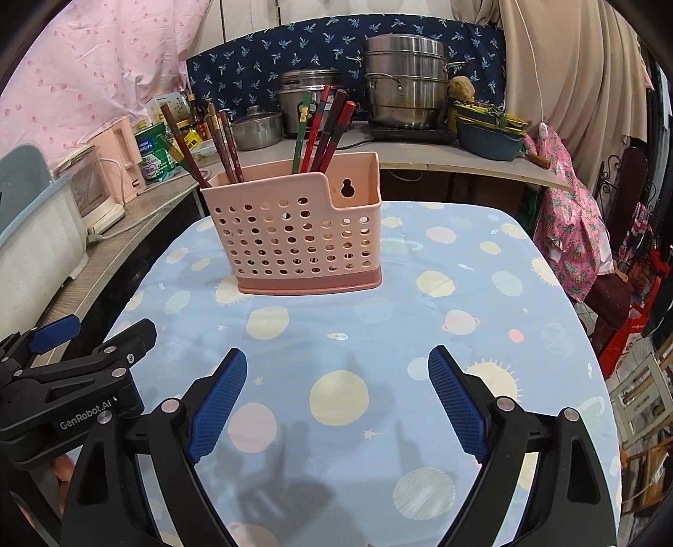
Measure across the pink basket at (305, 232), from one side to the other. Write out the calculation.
True span ≈ 16.0 cm
Opposite edges: (288, 159), (304, 294)
Span in pixels = √((304 − 288)² + (294 − 159)²) = 136 px
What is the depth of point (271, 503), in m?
0.146
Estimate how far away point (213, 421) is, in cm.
6.9
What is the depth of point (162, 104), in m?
0.715
